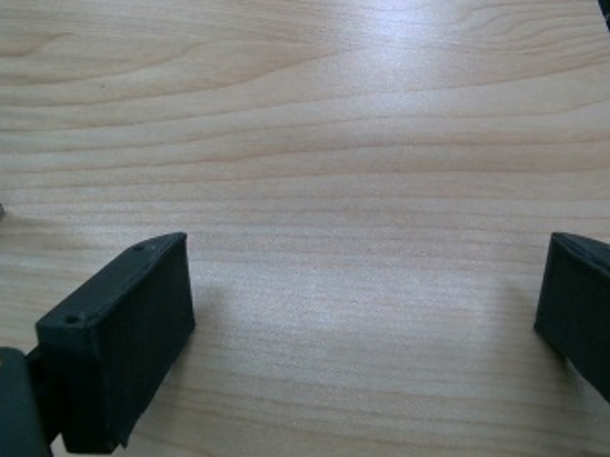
Query: Check which of the spot at pixel (281, 381) and the spot at pixel (134, 240) is farther from the camera.
Result: The spot at pixel (134, 240).
Query: Distance of the spot at pixel (191, 145) from the lens?
Result: 15.8 cm.
Query: Determine the distance from the spot at pixel (134, 240) to the spot at pixel (281, 381).
Result: 6.9 cm.
Query: At what distance from the camera does the spot at pixel (420, 355) appear?
Result: 11.7 cm.
